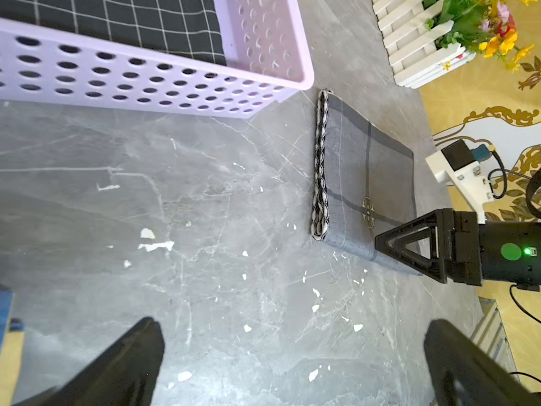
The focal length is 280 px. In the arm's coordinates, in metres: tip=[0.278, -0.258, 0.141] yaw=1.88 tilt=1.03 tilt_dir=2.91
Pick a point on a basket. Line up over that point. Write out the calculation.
Basket: pixel (6, 60)
Where the gripper would land: (161, 311)
Gap right in the picture ≈ -0.104 m
Gap up in the picture ≈ 0.110 m
Picture right, in the arm's axes = (cos(yaw), sin(yaw)) = (cos(1.88), sin(1.88)) = (-0.304, 0.953)
Picture up, in the arm's axes = (-sin(yaw), cos(yaw)) = (-0.953, -0.304)
Move = gap right * picture right + gap up * picture up = -0.104 * (-0.304, 0.953) + 0.110 * (-0.953, -0.304) = (-0.073, -0.133) m
Target = tip + move = (0.278, -0.258) + (-0.073, -0.133) = (0.205, -0.391) m
Distance to move = sqrt((-0.073)^2 + (-0.133)^2) = 0.152 m
Lined up before the move (within 0.02 m)? 0.152 >= 0.02, so no
